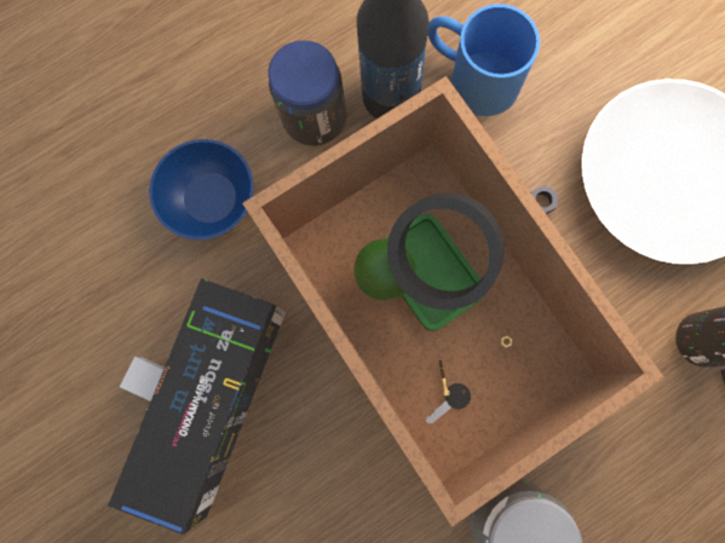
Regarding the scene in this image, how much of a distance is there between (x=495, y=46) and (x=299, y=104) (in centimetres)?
22.6

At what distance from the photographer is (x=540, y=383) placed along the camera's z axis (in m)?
0.610

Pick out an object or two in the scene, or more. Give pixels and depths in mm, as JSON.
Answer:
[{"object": "jar", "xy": [308, 92], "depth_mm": 566}, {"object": "block", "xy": [142, 377], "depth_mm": 605}, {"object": "mug", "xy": [492, 50], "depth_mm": 663}]

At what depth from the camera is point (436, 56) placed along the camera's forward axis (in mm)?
674

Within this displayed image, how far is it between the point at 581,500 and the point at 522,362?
0.451 feet

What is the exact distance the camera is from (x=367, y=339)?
0.623m

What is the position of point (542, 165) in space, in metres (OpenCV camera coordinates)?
(0.183, -0.108, 0.650)

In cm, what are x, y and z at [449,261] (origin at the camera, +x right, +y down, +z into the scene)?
(8.6, -1.0, 63.0)

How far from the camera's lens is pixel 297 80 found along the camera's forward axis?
0.568 metres

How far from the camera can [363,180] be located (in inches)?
24.74

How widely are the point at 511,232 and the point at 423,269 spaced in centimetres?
9.3

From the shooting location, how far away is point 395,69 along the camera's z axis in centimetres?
55.1

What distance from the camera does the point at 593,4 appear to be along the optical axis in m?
0.678

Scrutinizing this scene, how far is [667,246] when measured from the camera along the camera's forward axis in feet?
2.020
